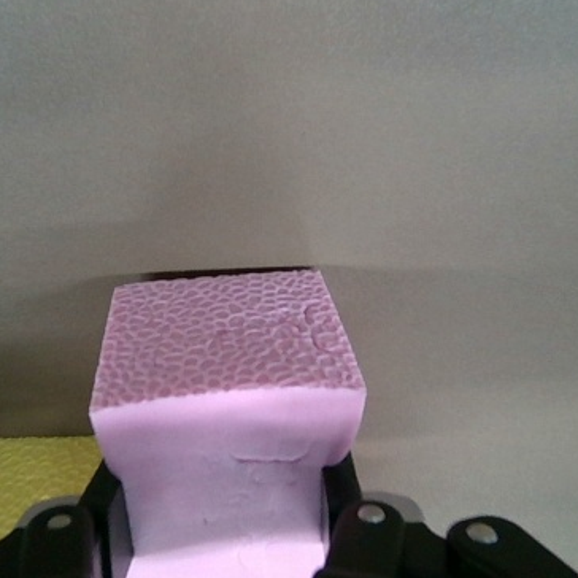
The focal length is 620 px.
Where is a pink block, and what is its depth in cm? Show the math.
Location: (229, 389)
Edge pixels: (103, 452), (357, 430)
Size in the image = √((357 − 103)² + (452 − 430)²) = 255 px
Physical size ≈ 5.3 cm
Depth = focal length × physical size / size in the image = 620 × 5.3 / 255 = 12.9 cm
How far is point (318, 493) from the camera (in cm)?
13.6
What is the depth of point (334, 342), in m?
0.14
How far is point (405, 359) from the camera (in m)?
0.20
